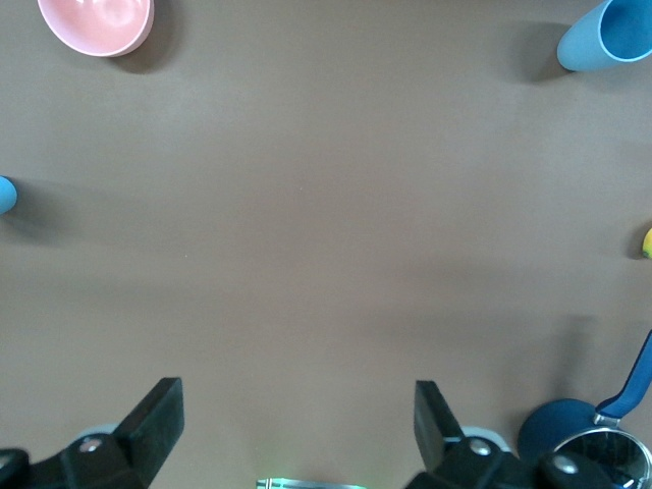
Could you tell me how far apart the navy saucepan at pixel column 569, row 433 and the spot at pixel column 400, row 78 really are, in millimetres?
Roughly 583 mm
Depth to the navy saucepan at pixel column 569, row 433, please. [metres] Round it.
Roughly 0.59 m
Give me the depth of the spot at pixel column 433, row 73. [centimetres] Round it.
Roughly 55 cm
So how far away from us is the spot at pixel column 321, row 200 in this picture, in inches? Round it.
Roughly 23 in
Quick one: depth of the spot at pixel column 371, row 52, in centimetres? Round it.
Roughly 54 cm
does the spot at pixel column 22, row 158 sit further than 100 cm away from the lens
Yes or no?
No
